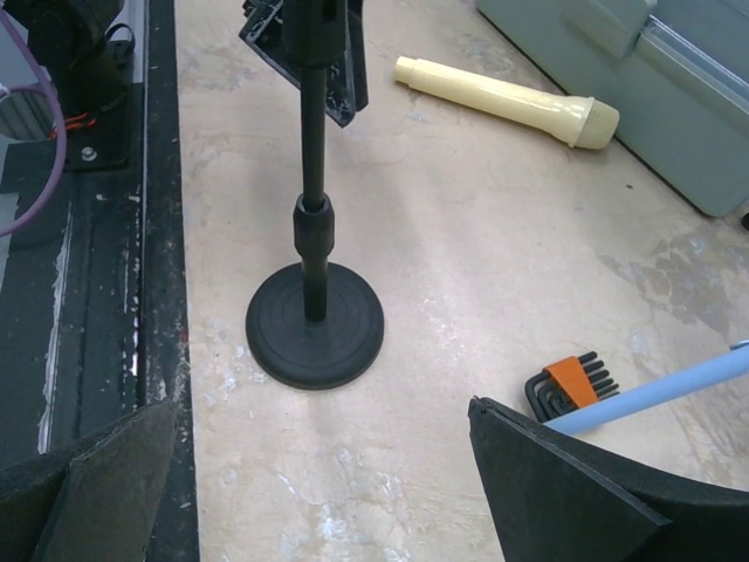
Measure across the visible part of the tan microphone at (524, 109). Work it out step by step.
True span ≈ 22.6 cm
Edge pixels: (398, 81), (614, 129)
Span in the image = √((614 - 398)² + (129 - 81)²) = 221 px
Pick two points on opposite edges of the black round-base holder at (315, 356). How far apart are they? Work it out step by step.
True span ≈ 10.7 cm
Edge pixels: (246, 326), (384, 326)
Span in the image = 384 - 246 = 138 px
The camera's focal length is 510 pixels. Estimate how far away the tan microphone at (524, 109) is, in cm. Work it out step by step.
Distance = focal length × true span / span in the image = 510 × 22.6 / 221 = 52.2 cm
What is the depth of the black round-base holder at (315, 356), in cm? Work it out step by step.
Distance = focal length × true span / span in the image = 510 × 10.7 / 138 = 39.5 cm
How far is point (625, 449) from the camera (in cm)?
36.6
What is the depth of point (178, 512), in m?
0.338
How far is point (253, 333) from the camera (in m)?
0.392
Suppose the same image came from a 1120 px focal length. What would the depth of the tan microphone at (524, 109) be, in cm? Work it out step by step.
Distance = focal length × true span / span in the image = 1120 × 22.6 / 221 = 114.5 cm
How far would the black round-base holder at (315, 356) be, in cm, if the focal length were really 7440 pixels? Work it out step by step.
Distance = focal length × true span / span in the image = 7440 × 10.7 / 138 = 576.9 cm
